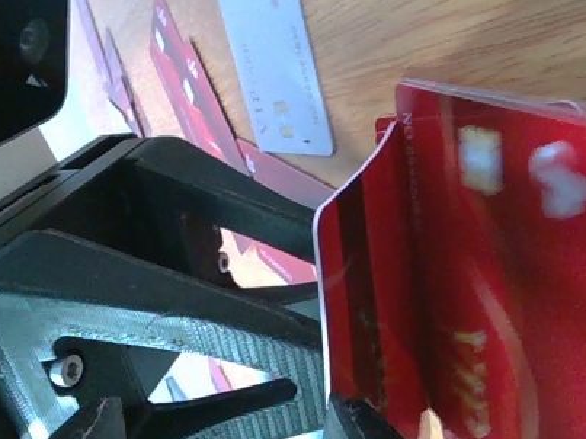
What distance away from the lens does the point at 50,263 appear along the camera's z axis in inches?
4.37

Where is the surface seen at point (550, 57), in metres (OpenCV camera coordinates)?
(0.038, -0.024, 0.090)

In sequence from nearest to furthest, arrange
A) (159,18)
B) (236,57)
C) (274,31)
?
(274,31), (236,57), (159,18)

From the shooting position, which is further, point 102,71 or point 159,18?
point 102,71

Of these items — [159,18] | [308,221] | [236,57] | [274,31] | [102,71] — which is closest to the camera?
[308,221]

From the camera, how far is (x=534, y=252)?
0.100 meters

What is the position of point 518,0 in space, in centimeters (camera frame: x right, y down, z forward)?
(3.4, -3.3, 9.1)

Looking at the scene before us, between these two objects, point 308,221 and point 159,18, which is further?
point 159,18

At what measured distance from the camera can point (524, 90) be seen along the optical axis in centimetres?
9.6

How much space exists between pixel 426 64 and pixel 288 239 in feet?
0.174

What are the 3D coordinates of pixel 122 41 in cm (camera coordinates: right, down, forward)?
(-10.9, -11.4, 35.6)

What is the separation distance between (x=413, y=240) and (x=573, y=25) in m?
0.055

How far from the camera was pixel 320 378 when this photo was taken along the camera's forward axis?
0.353 feet

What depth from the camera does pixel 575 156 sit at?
8.8cm

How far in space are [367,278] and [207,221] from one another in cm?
5.6

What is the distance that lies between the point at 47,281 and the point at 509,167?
86mm

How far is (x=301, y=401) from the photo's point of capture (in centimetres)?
11.1

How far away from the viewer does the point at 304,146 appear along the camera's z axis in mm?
172

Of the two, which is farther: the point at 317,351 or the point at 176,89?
the point at 176,89

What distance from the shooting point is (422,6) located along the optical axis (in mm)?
110

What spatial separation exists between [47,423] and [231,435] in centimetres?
4.1

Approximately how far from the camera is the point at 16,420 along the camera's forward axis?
0.407 feet
